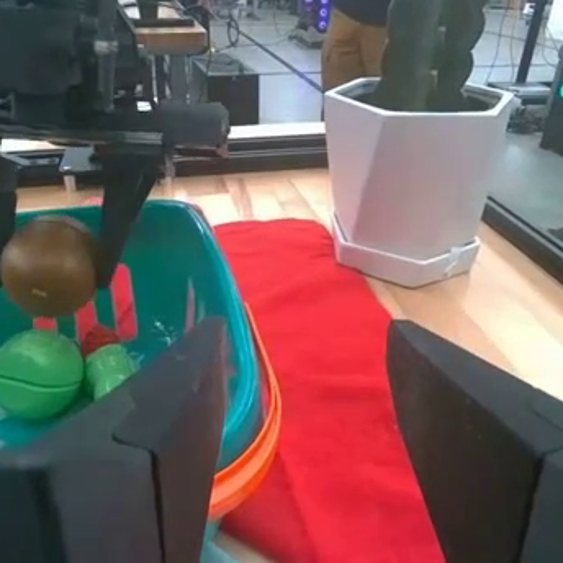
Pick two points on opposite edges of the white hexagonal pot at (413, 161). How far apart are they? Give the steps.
Physical span ~ 12.3 cm
Edges: (331, 178), (488, 188)
Span in the image = sqrt((488 - 331)**2 + (188 - 178)**2) = 157 px
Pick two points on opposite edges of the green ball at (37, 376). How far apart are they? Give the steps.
Physical span ~ 4.7 cm
Edges: (37, 331), (37, 418)
Span in the image = 418 - 331 = 87 px
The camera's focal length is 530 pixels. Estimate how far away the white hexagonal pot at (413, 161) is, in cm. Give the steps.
Distance from the camera = focal length * physical span / span in the image = 530 * 12.3 / 157 = 41.5 cm
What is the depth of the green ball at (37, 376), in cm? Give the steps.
Distance from the camera = focal length * physical span / span in the image = 530 * 4.7 / 87 = 28.6 cm
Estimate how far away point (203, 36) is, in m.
1.870
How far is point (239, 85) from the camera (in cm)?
258.8
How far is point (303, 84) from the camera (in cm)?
396.0
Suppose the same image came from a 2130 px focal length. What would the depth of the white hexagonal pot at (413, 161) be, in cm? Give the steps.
Distance from the camera = focal length * physical span / span in the image = 2130 * 12.3 / 157 = 166.9 cm
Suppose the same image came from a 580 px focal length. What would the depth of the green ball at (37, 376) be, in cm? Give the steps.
Distance from the camera = focal length * physical span / span in the image = 580 * 4.7 / 87 = 31.3 cm
